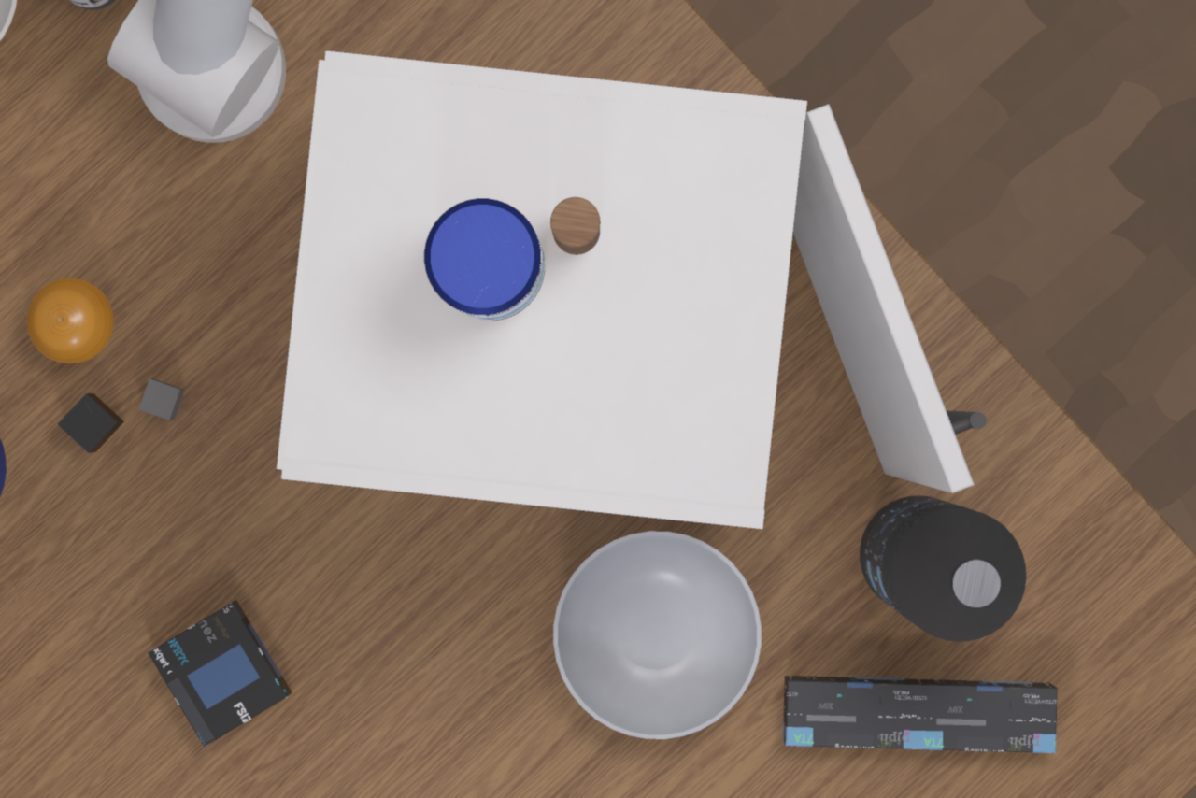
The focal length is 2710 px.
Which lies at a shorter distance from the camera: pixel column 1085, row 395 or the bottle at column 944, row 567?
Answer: The bottle at column 944, row 567
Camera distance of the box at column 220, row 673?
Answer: 2.0 m
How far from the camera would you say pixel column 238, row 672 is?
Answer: 2.0 m
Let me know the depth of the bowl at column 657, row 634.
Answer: 2.0 m
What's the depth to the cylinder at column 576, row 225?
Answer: 1.5 m
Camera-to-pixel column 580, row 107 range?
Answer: 1.6 m
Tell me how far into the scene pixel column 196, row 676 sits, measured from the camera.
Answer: 2.0 m
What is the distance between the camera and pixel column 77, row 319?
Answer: 2.0 m
